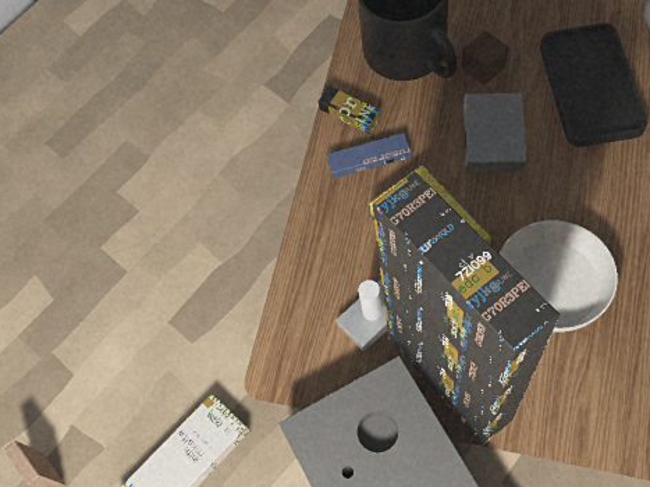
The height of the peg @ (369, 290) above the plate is 49mm.
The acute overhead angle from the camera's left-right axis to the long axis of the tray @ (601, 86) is 83°.
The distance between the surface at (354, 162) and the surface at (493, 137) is 127mm.
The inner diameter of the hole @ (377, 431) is 31mm.
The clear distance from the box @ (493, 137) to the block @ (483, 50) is 21mm.
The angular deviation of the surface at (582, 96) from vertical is 90°.
